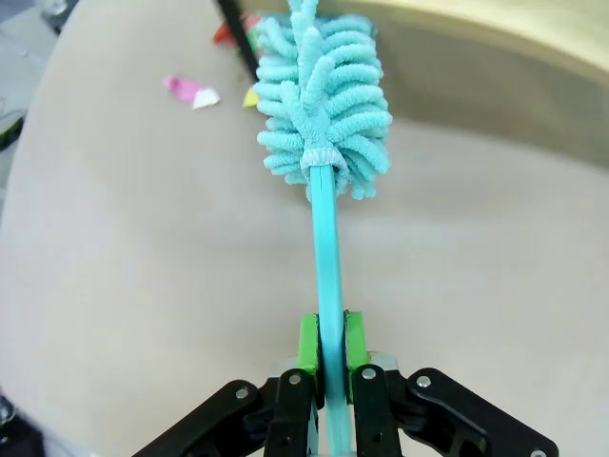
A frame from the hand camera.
How much distance separates the camera from the spot at (x=196, y=22), in millimetres? Tell me briefly.
=> Its depth is about 326 millimetres.
From where this photo was taken, how far away is the spot at (x=581, y=268), in millimetres? Tell me briefly.
=> Its depth is about 266 millimetres.
Depth to the spot at (x=225, y=402), please. I need it in millimetres. Tell me briefly.
=> The depth is 94 millimetres.
